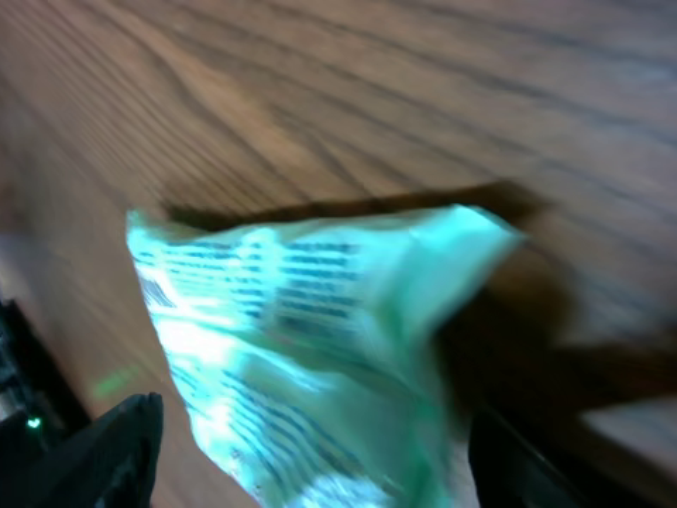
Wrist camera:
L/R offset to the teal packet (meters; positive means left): 0.003
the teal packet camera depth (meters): 0.093
